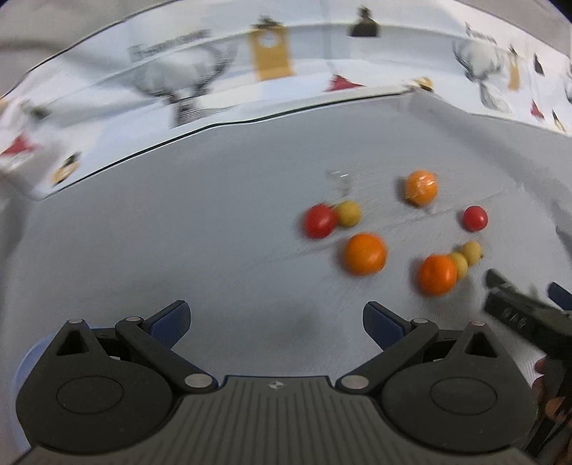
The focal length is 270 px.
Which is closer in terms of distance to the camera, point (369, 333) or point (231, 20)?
point (369, 333)

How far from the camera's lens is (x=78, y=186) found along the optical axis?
0.310 meters

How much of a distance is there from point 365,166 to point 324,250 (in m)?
0.122

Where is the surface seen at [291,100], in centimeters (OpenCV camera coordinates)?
(1.8, -20.3, 35.3)

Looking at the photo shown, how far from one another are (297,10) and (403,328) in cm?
44.8

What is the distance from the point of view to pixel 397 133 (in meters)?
0.317

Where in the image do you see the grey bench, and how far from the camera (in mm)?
(178, 233), 262 mm

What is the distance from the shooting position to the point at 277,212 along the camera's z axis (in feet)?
0.879

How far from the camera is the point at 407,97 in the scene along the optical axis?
1.101ft

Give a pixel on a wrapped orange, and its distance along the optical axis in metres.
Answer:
(422,187), 0.247 metres

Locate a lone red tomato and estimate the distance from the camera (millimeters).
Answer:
[474,218], 238 millimeters

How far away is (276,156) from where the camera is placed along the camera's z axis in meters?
0.306

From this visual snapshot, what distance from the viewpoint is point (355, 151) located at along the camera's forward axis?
304 mm

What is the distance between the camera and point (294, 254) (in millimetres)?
244

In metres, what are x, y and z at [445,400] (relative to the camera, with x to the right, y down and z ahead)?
(0.040, 0.039, 0.046)

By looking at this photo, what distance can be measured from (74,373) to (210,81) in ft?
1.477

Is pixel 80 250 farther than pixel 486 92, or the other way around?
pixel 486 92

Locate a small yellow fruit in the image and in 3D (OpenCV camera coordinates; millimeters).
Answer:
(348, 213), at (65, -24, 245)

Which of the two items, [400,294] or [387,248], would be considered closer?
[400,294]

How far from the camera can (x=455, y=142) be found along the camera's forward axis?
307 millimetres

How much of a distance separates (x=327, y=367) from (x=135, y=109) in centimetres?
46.9
